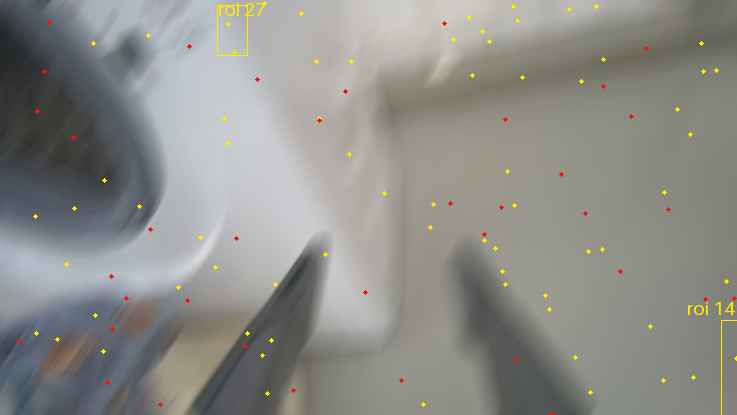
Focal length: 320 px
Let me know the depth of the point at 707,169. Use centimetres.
around 53.6 cm
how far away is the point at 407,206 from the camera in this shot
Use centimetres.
around 70.6 cm
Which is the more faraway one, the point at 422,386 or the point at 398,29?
the point at 398,29
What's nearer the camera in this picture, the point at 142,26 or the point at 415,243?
the point at 142,26
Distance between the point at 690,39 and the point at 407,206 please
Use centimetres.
around 89.0 cm
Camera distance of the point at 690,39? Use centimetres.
around 78.1 cm
